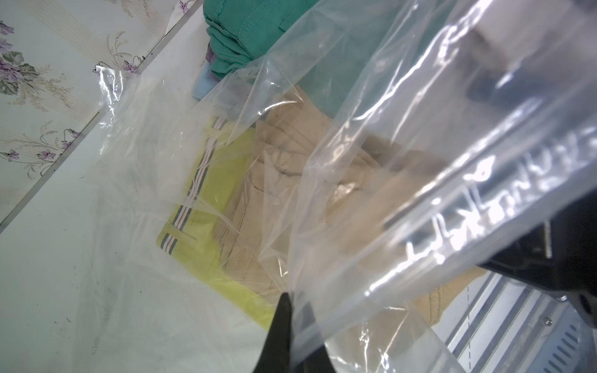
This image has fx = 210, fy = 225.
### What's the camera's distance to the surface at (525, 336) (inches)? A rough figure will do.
11 in.

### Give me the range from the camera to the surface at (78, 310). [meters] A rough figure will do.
0.36 m.

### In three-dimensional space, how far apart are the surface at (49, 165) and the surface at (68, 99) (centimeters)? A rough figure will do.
13 cm.

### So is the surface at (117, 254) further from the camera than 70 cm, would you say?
No.

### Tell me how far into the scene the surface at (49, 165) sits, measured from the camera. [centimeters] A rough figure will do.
41 cm.

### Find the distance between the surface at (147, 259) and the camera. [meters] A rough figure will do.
0.36 m.

